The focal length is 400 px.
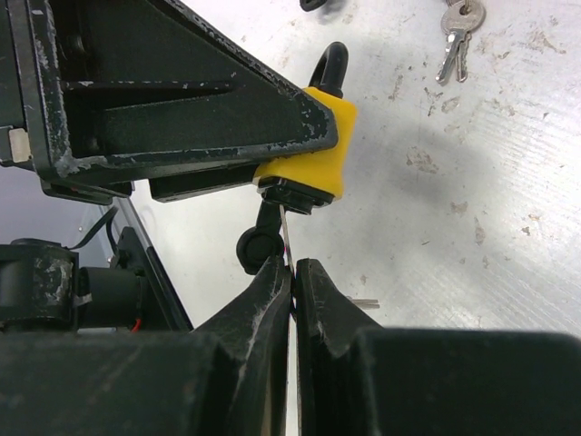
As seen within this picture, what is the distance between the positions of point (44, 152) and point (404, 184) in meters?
0.172

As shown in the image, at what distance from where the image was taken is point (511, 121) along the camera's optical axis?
180 mm

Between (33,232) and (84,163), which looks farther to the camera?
(33,232)

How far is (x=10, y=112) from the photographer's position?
0.364ft

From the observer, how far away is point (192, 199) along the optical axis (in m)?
0.400

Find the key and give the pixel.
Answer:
[285, 234]

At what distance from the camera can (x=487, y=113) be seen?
189mm

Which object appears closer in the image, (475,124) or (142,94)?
(142,94)

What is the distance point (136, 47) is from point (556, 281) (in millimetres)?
179

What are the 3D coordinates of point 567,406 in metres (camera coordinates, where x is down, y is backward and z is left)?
(0.015, -0.030, -0.021)

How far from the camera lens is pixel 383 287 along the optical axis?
0.719 feet

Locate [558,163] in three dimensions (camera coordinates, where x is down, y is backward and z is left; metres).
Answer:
(-0.023, -0.163, -0.114)

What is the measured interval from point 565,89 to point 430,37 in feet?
0.266

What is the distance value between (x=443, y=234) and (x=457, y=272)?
0.065ft

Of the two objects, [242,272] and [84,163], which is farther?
[242,272]

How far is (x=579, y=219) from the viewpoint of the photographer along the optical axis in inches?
6.08

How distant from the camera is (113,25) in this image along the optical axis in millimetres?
122

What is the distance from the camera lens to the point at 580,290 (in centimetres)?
15.1
